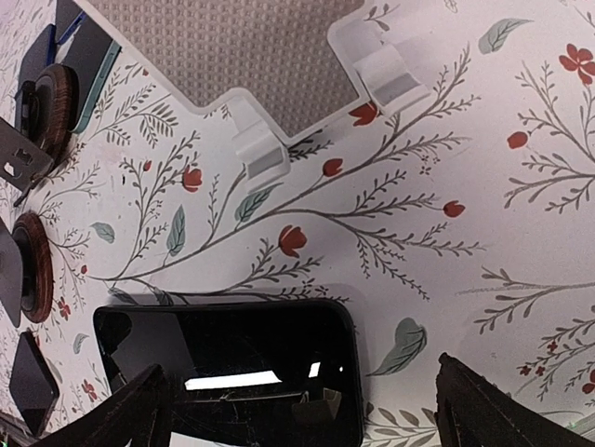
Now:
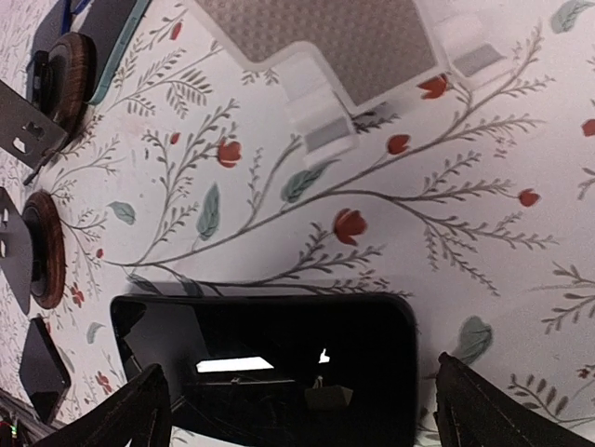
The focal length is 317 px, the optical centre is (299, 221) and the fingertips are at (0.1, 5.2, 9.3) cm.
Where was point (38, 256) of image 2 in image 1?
[28, 273]
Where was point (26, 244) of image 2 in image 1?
[16, 262]
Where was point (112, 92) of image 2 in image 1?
[93, 122]
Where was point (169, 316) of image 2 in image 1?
[147, 323]
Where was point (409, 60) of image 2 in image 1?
[332, 96]
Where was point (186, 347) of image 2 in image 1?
[160, 351]
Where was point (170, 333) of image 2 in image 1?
[147, 340]
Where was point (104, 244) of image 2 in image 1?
[88, 261]
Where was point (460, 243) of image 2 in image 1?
[390, 253]
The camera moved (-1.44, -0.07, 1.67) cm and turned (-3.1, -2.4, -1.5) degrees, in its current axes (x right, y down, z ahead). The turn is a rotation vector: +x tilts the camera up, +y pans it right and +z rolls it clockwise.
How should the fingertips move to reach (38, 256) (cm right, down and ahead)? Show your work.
Match in image 1: (28, 273)
Lens distortion: too large to triangulate
Depth ≈ 17.3 cm
Right of the camera ≈ -18.7 cm
Down from the camera ≈ 2.5 cm
Offset = (right, down, depth) − fingertips = (-18.7, 2.5, 17.3) − (0.1, 5.2, 9.3) = (-18.8, -2.7, 8.0) cm
Would closing now pinch that exact spot? no
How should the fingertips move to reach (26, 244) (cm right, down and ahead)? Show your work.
Match in image 1: (16, 262)
Lens distortion: too large to triangulate
Depth ≈ 15.7 cm
Right of the camera ≈ -18.2 cm
Down from the camera ≈ 1.6 cm
Offset = (right, down, depth) − fingertips = (-18.2, 1.6, 15.7) − (0.1, 5.2, 9.3) = (-18.3, -3.6, 6.4) cm
Would closing now pinch that exact spot? no
